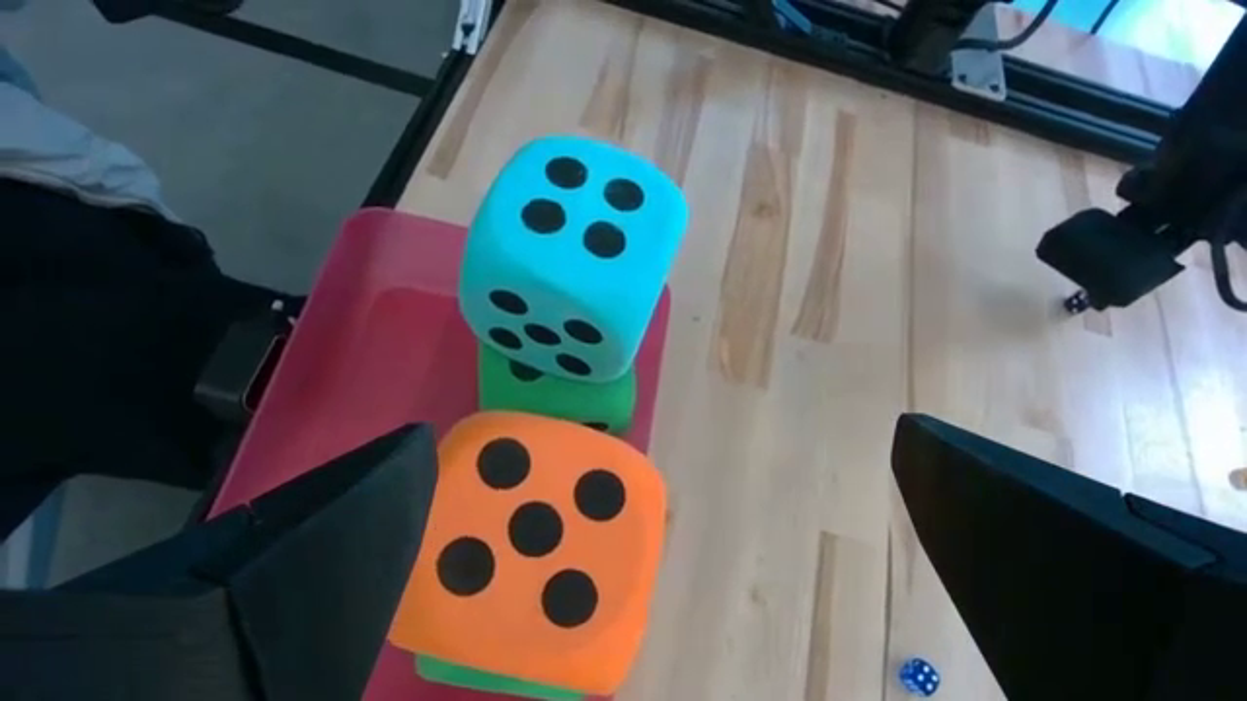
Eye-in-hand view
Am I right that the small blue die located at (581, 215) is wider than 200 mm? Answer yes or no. No
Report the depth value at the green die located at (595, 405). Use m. 0.309 m
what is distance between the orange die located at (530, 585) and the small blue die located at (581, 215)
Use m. 0.139 m
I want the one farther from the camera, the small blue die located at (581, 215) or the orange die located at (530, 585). The small blue die
